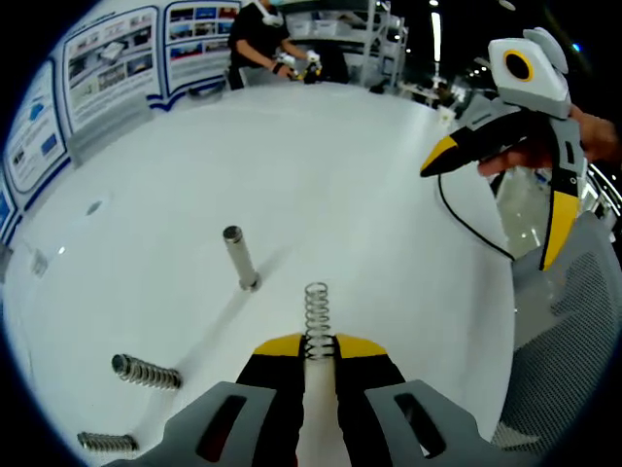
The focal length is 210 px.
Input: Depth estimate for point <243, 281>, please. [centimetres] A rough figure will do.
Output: 14
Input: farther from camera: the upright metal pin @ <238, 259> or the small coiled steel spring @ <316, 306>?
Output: small coiled steel spring
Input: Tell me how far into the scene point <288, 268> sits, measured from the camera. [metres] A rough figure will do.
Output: 0.16
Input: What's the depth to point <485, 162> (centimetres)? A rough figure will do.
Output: 14
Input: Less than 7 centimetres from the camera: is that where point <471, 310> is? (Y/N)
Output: N
